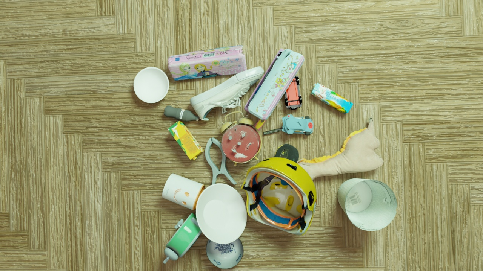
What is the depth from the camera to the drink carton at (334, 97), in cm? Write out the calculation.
Opposite edges: (313, 87), (350, 109)
Actual span across the view ≈ 12.9 cm
Span in pixels = √((350 - 313)² + (109 - 87)²) = 43 px
Focal length ≈ 350 px
Depth = focal length × actual span / span in pixels = 350 × 12.9 / 43 = 105.0 cm
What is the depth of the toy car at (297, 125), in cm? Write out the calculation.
Opposite edges: (282, 123), (313, 125)
Actual span across the view ≈ 9.3 cm
Span in pixels = √((313 - 282)² + (125 - 123)²) = 31 px
Depth = focal length × actual span / span in pixels = 350 × 9.3 / 31 = 105.0 cm
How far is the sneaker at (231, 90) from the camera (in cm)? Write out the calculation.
Opposite edges: (194, 109), (264, 72)
Actual span across the view ≈ 23.8 cm
Span in pixels = √((264 - 194)² + (109 - 72)²) = 79 px
Depth = focal length × actual span / span in pixels = 350 × 23.8 / 79 = 105.4 cm
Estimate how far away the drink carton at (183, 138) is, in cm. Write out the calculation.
Opposite edges: (171, 125), (196, 158)
Actual span across the view ≈ 12.6 cm
Span in pixels = √((196 - 171)² + (158 - 125)²) = 41 px
Depth = focal length × actual span / span in pixels = 350 × 12.6 / 41 = 107.6 cm
